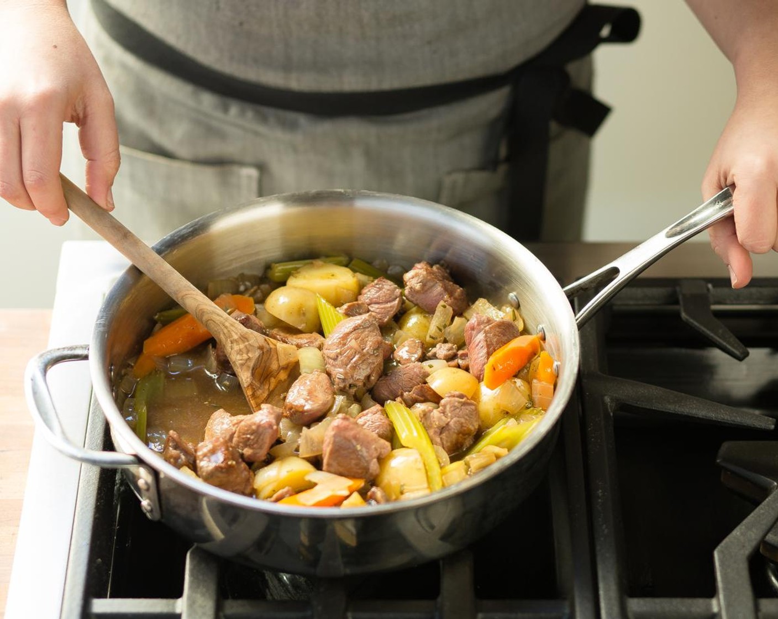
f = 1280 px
Give the depth of the celery piece at (415, 440) relative to the camera.

72.9 cm

I'd like to know the width of the browned lamb chunk at (355, 353).

3.7 cm

Does the celery piece at (415, 440) have a width larger than 3 cm? Answer yes or no.

no

Could a parallel gripper set to 1 cm close around the carrot slice at (184, 334)? Answer yes or no.

no

